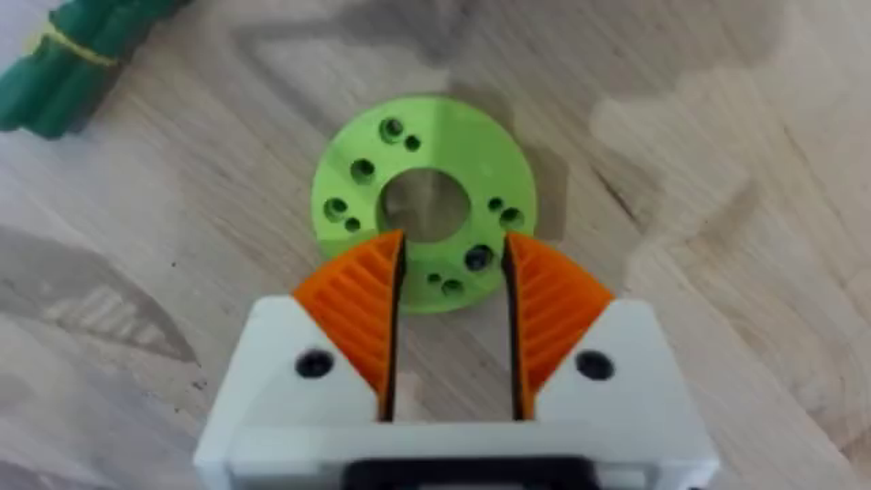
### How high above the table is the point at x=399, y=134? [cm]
around 1.5 centimeters

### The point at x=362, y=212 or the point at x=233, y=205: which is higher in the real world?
the point at x=362, y=212

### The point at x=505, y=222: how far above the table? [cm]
around 1.6 centimeters

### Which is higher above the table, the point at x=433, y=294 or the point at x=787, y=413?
the point at x=433, y=294

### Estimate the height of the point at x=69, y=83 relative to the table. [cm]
around 1.9 centimeters

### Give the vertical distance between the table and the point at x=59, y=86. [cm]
around 2.0 centimeters

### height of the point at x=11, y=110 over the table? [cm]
around 2.8 centimeters

